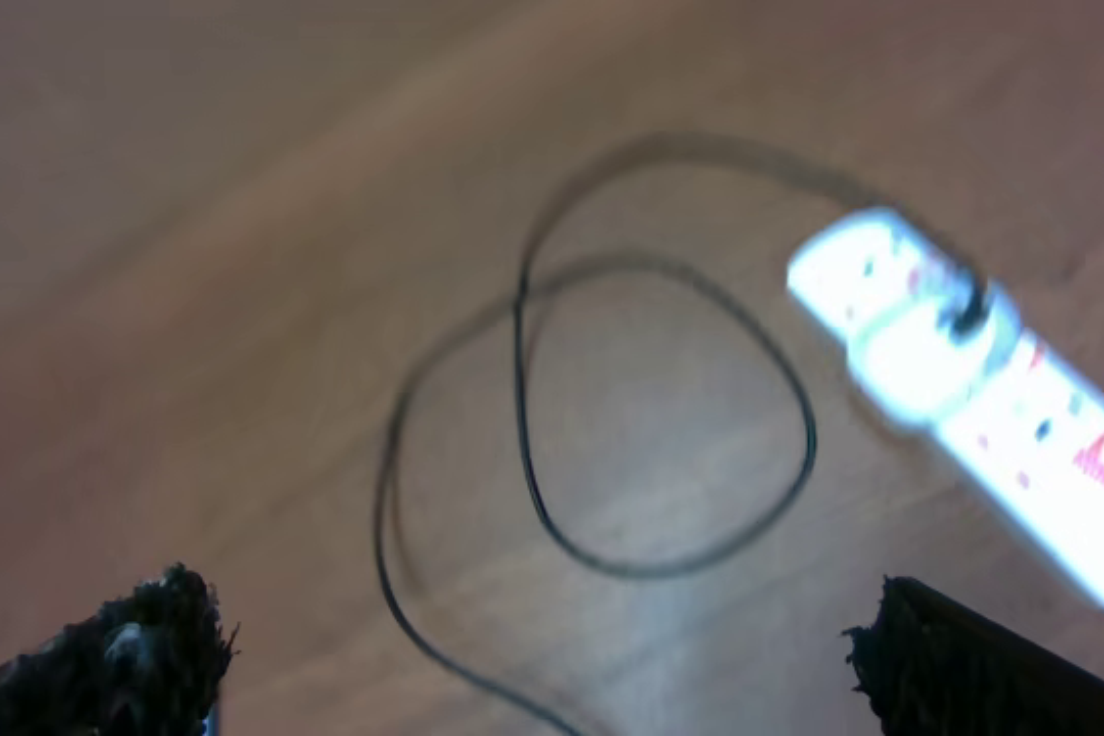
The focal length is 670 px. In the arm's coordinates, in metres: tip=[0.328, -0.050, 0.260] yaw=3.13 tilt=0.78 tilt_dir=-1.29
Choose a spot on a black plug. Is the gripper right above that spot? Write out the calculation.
Black plug: at (968, 311)
Going straight down, the gripper lands at: (701, 590)
Offset right in the image ≈ 0.127 m
Offset up in the image ≈ 0.118 m
Image right, in the arm's axes = (cos(yaw), sin(yaw)) = (cos(3.13), sin(3.13)) = (-1.000, 0.012)
Image up, in the arm's axes = (-sin(yaw), cos(yaw)) = (-0.012, -1.000)
Move = offset right × image right + offset up × image up = 0.127 × (-1.000, 0.012) + 0.118 × (-0.012, -1.000) = (-0.128, -0.116) m
New position = tip + move = (0.328, -0.050) + (-0.128, -0.116) = (0.200, -0.166) m
Length of the move = √((-0.128)² + (-0.116)²) = 0.173 m
Lined up (within 0.02 m)? 0.173 ≥ 0.02, so no
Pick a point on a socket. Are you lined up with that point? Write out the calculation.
Socket: at (1004, 399)
Going straight down, the gripper lands at: (701, 590)
Offset right in the image ≈ 0.146 m
Offset up in the image ≈ 0.086 m
Image right, in the arm's axes = (cos(yaw), sin(yaw)) = (cos(3.13), sin(3.13)) = (-1.000, 0.012)
Image up, in the arm's axes = (-sin(yaw), cos(yaw)) = (-0.012, -1.000)
Move = offset right × image right + offset up × image up = 0.146 × (-1.000, 0.012) + 0.086 × (-0.012, -1.000) = (-0.147, -0.084) m
New position = tip + move = (0.328, -0.050) + (-0.147, -0.084) = (0.181, -0.134) m
Length of the move = √((-0.147)² + (-0.084)²) = 0.169 m
Lined up (within 0.02 m)? 0.169 ≥ 0.02, so no
